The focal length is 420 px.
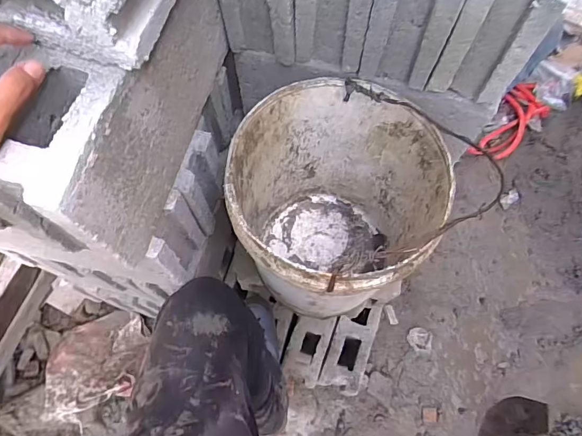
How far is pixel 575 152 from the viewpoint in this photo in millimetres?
1494

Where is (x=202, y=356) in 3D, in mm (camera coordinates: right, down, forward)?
(-116, 182, 556)

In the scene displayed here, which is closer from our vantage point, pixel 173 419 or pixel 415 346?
pixel 173 419

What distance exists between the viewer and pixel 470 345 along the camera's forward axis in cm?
136.6

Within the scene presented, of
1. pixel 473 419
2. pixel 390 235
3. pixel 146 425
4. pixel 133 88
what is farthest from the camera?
pixel 473 419

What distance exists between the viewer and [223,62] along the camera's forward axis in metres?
0.628

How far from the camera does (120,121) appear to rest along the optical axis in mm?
395

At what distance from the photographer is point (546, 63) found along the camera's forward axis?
5.238ft

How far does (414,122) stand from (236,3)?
0.289m

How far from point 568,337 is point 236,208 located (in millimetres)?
1308

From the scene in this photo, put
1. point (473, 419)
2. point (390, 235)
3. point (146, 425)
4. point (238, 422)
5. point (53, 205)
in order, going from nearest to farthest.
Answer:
point (53, 205)
point (146, 425)
point (238, 422)
point (390, 235)
point (473, 419)

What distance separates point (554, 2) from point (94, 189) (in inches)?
18.80

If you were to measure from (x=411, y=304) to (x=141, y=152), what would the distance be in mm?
1199

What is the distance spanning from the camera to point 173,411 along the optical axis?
1.677 feet

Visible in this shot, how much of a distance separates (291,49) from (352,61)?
3.44 inches

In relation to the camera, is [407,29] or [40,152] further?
[407,29]

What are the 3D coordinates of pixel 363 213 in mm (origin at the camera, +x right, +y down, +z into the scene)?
(155, -10, 900)

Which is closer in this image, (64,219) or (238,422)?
(64,219)

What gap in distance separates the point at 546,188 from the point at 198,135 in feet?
4.587

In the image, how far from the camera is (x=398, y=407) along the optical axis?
1.302m

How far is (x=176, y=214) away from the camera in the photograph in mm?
568

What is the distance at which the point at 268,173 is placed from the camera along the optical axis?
758 mm

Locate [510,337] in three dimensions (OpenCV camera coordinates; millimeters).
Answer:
(720, 392, 1369)
